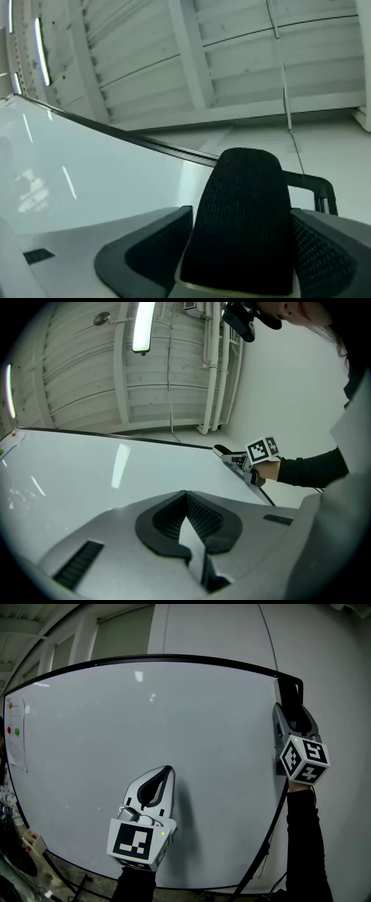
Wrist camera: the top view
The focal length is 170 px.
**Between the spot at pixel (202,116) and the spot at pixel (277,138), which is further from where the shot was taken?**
The spot at pixel (202,116) is more distant.

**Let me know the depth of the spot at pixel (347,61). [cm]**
I'd say 71.3 centimetres.

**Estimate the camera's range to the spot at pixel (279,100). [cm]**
It's roughly 96.8 centimetres from the lens.

